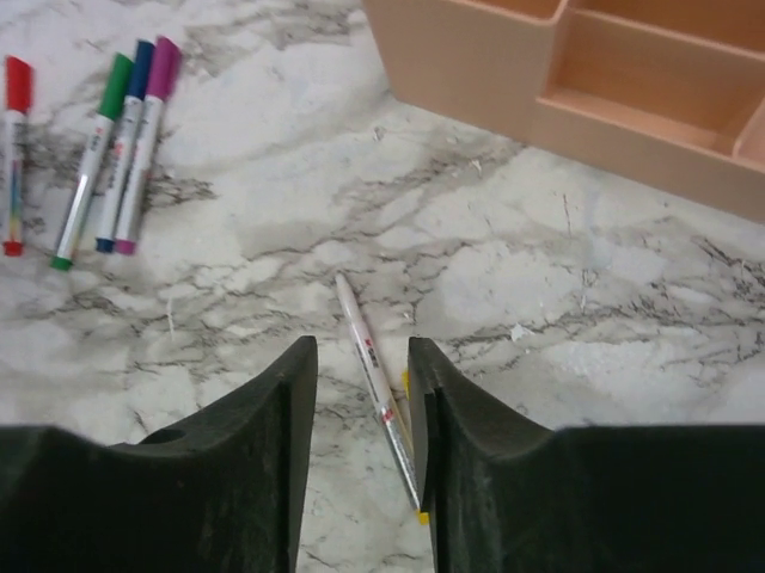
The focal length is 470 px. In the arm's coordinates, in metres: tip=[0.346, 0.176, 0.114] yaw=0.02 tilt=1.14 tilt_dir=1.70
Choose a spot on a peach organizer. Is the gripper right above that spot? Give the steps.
Peach organizer: pixel (643, 90)
Where the gripper would land: (412, 369)
Gap right in the picture: about 0.114 m
Gap up in the picture: about 0.120 m
Picture right, in the arm's axes = (cos(yaw), sin(yaw)) = (cos(0.02), sin(0.02)) = (1.000, 0.020)
Picture up, in the arm's axes = (-sin(yaw), cos(yaw)) = (-0.020, 1.000)
Move = gap right * picture right + gap up * picture up = 0.114 * (1.000, 0.020) + 0.120 * (-0.020, 1.000) = (0.112, 0.122) m
New position = tip + move = (0.346, 0.176) + (0.112, 0.122) = (0.458, 0.298) m
Length of the move = sqrt(0.112^2 + 0.122^2) = 0.166 m
Lined up (within 0.02 m)? 0.166 >= 0.02, so no
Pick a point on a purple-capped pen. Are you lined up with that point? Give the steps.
Purple-capped pen: pixel (165, 62)
Where the gripper would land: (412, 369)
Gap right in the picture: about -0.149 m
Gap up in the picture: about 0.193 m
Picture right, in the arm's axes = (cos(yaw), sin(yaw)) = (cos(0.02), sin(0.02)) = (1.000, 0.020)
Picture up, in the arm's axes = (-sin(yaw), cos(yaw)) = (-0.020, 1.000)
Move = gap right * picture right + gap up * picture up = -0.149 * (1.000, 0.020) + 0.193 * (-0.020, 1.000) = (-0.153, 0.190) m
New position = tip + move = (0.346, 0.176) + (-0.153, 0.190) = (0.193, 0.366) m
Length of the move = sqrt((-0.153)^2 + 0.190^2) = 0.244 m
Lined up (within 0.02 m)? 0.244 >= 0.02, so no
